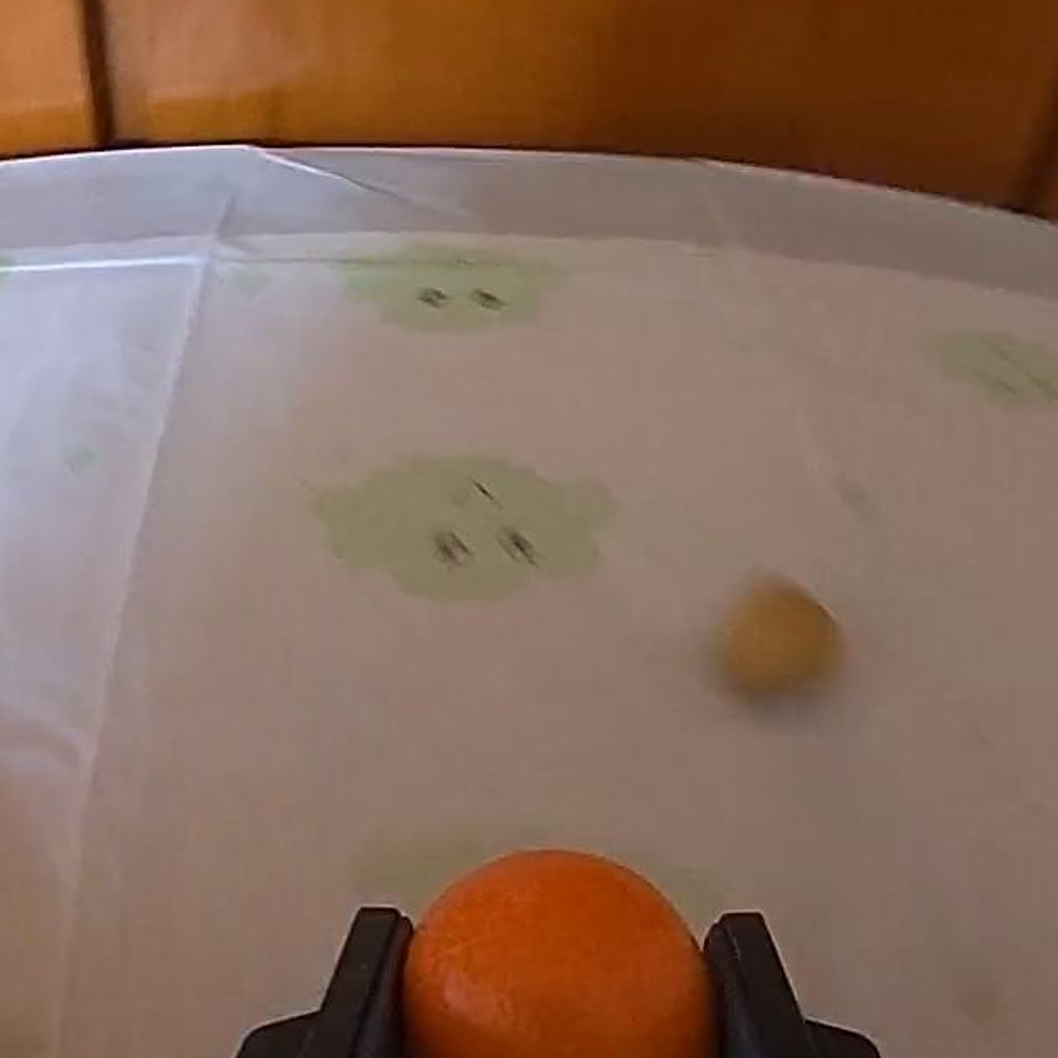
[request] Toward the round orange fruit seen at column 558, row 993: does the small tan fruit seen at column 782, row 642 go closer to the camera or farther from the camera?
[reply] closer
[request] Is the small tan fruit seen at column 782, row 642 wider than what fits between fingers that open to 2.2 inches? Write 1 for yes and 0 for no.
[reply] 0
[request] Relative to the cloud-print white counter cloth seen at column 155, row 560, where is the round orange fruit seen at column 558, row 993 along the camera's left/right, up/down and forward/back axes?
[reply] right 3.5 inches, down 2.1 inches and back 4.7 inches
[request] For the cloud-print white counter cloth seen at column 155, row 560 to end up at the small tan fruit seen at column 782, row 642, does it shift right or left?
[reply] right
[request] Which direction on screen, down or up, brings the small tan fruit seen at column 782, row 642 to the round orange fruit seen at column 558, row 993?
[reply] down
